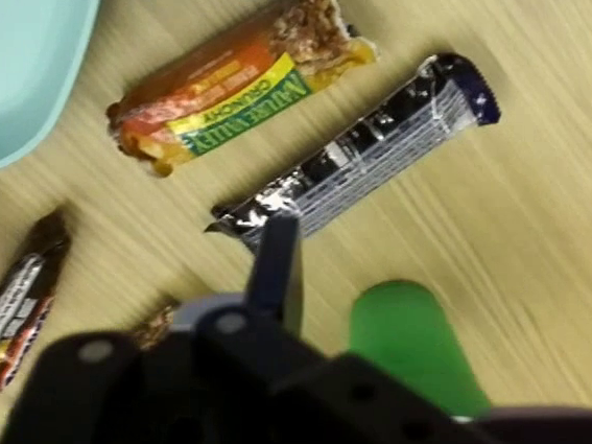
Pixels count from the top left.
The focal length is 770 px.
[request] Give me the depth of the spot at pixel (x=97, y=293). Use inches. Digits only.
[reply] 17.4
[request] What is the true 3D distance from the spot at pixel (x=350, y=37) to the spot at pixel (x=413, y=41)? Use inches. Digits only.
[reply] 1.6
[request] How far away from the viewer does the spot at pixel (x=413, y=41) sit? Use inches. Digits only.
[reply] 14.3
[request] Find the distance between the spot at pixel (x=271, y=392) and the camera. Use inches. Digits only.
[reply] 3.9
[request] Could you work out the distance between the spot at pixel (x=291, y=291) and the spot at pixel (x=87, y=72)? Use inches. Digits only.
[reply] 10.6
